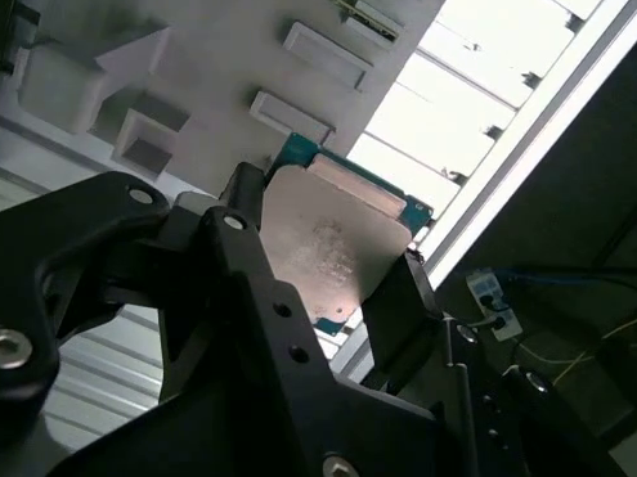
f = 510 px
### Let me check the distance from the surface at [563, 3] to the surface at [282, 367]. Use m. No need to be exact. Leave out the unit.
0.34

### Need depth of the surface at [529, 34] from the camera. Use m. No need to be exact. Leave out the unit.
0.34

### The surface at [394, 86] closer than the surface at [282, 367]? Return a boolean.
false

### Depth to the surface at [102, 316], please. Use m. No need to be exact. Leave out the unit.
0.10

### How far apart, point to point, are the surface at [259, 95] and the surface at [394, 86], in m? No need to be exact. Leave out the unit.
0.09

### The surface at [623, 163] closer than the surface at [259, 95]? Return a boolean.
false

### Determine the distance from the surface at [623, 163] to the surface at [529, 34]. Use m. No need to be exact. Leave out the unit.
1.08

